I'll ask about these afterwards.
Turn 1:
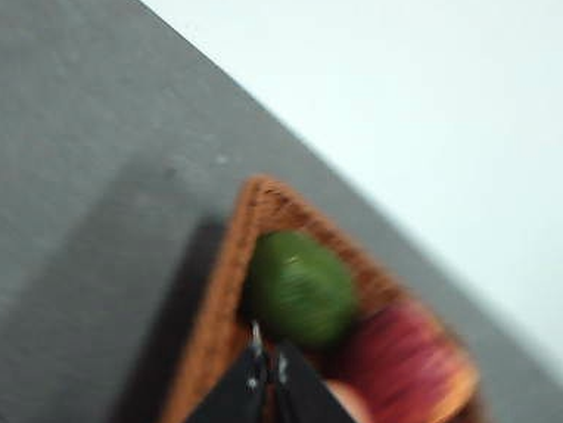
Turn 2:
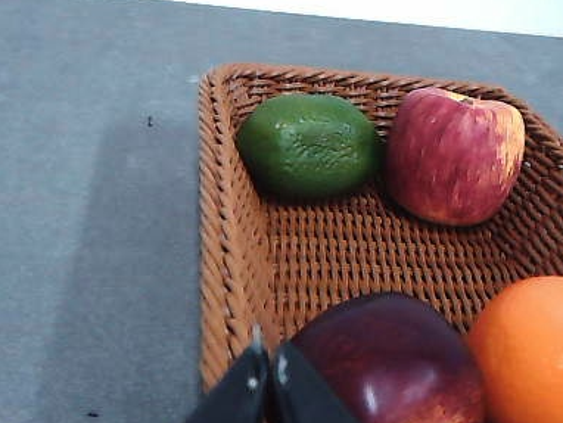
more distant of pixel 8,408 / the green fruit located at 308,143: green fruit located at 308,143
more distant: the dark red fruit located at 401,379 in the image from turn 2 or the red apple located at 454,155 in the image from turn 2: red apple
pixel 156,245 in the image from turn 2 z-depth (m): 0.35
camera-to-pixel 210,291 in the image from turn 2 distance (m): 0.23
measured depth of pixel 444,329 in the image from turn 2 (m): 0.22
